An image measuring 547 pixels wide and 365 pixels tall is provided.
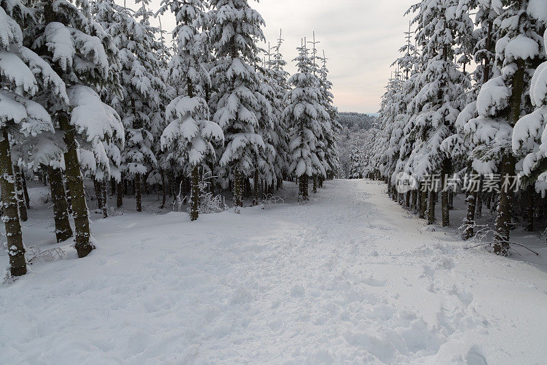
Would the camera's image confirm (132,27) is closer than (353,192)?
Yes

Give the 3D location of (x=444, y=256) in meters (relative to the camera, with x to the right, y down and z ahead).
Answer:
(5.76, 2.49, 9.02)

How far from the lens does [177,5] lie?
13250mm

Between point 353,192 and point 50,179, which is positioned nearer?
point 50,179

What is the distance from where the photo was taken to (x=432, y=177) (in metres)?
14.8

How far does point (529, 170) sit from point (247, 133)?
1396 cm

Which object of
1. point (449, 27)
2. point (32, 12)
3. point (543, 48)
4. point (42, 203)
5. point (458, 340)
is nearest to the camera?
point (458, 340)

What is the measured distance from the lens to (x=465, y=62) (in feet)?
47.3

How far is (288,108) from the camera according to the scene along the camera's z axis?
21.8 metres

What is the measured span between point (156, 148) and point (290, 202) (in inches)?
496

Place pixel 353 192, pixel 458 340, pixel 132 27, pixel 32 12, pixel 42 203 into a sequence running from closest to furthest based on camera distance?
1. pixel 458 340
2. pixel 32 12
3. pixel 132 27
4. pixel 42 203
5. pixel 353 192

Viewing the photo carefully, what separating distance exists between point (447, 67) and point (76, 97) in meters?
16.4

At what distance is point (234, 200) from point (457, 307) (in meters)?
14.7

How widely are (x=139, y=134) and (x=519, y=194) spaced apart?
2313 cm

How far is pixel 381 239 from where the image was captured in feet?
36.4

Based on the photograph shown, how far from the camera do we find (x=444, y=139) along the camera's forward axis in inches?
551

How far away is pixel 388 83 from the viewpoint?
1487 inches

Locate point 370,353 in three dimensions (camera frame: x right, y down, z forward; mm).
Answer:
(1635, 2877, 4531)

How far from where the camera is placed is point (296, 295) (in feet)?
21.0

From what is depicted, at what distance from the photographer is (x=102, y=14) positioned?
17984 mm

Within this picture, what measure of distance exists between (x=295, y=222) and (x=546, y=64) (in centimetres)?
1101

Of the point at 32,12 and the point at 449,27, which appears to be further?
the point at 449,27

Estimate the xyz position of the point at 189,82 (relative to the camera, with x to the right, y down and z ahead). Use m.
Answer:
(-4.35, -5.14, 13.80)
